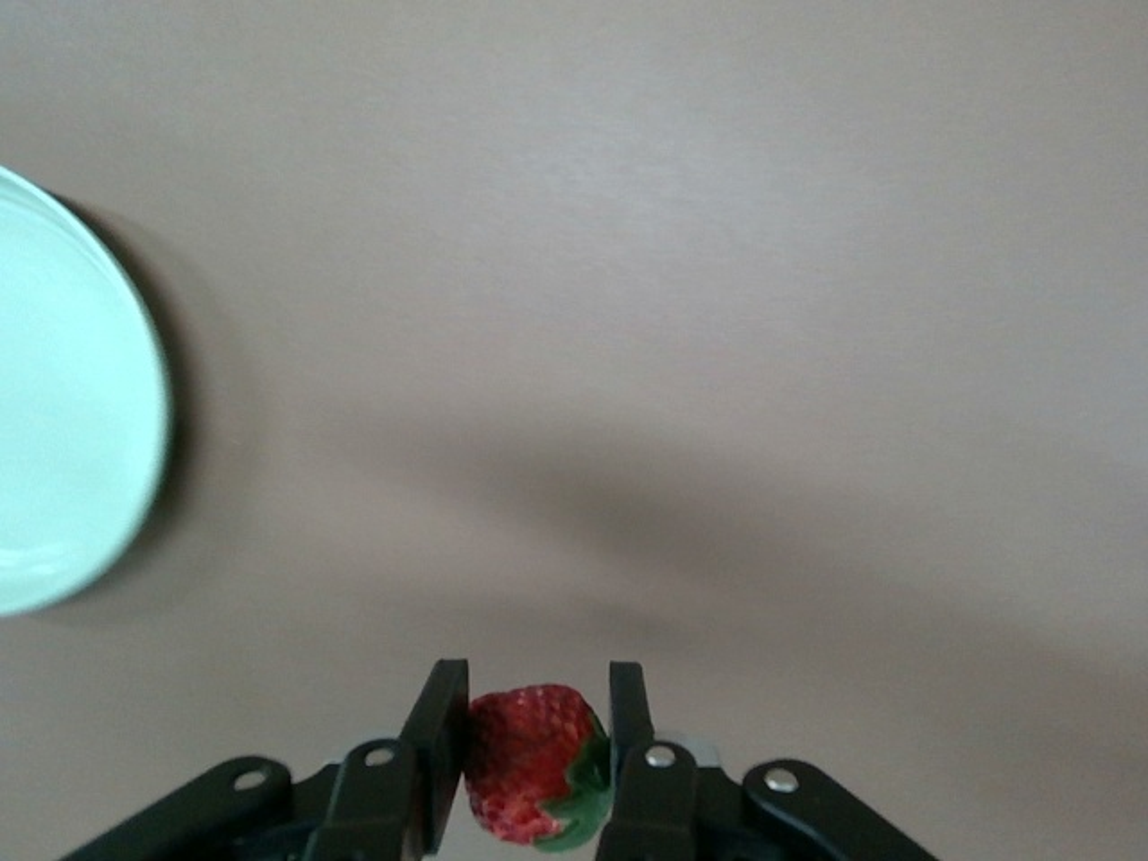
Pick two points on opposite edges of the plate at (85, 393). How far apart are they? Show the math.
Physical size ≈ 15.1 cm
Opposite edges: (86, 226), (86, 585)
Apparent size = 585 - 226 = 359 px
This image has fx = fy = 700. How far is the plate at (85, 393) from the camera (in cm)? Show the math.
Depth = focal length × physical size / apparent size = 700 × 15.1 / 359 = 29.4 cm
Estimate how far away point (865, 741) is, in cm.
30.8
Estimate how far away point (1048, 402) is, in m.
0.28
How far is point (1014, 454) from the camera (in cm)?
28.0
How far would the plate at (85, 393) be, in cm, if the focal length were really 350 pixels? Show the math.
Depth = focal length × physical size / apparent size = 350 × 15.1 / 359 = 14.7 cm
